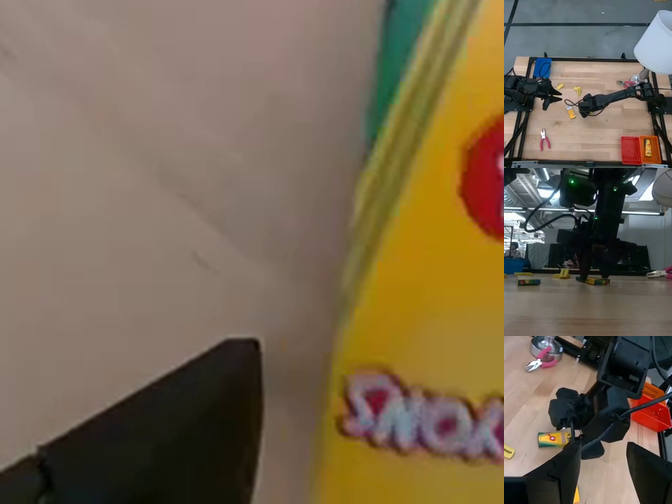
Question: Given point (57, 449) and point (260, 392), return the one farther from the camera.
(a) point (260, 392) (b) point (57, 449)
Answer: a

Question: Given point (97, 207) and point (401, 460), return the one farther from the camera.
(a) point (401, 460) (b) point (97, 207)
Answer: b

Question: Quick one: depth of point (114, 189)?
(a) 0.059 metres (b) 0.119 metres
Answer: b

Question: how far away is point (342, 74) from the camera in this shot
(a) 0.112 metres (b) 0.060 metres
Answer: a

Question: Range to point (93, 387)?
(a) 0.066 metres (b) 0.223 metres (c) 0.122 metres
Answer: c

